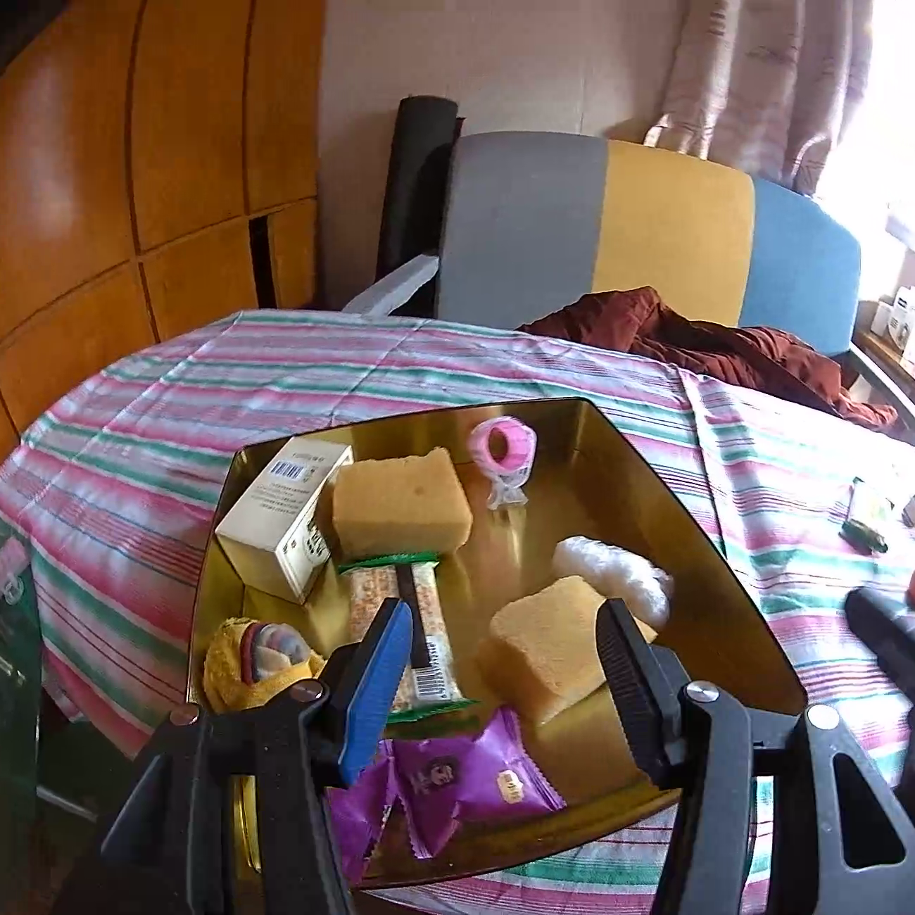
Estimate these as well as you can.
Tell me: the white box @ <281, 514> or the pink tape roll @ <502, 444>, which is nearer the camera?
white box

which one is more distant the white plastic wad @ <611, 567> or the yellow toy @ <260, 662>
white plastic wad

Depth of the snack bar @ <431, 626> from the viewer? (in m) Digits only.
0.214

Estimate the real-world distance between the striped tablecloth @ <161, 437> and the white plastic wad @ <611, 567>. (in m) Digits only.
0.462

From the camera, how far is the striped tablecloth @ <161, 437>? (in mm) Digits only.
362

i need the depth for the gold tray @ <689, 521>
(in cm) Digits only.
24.0

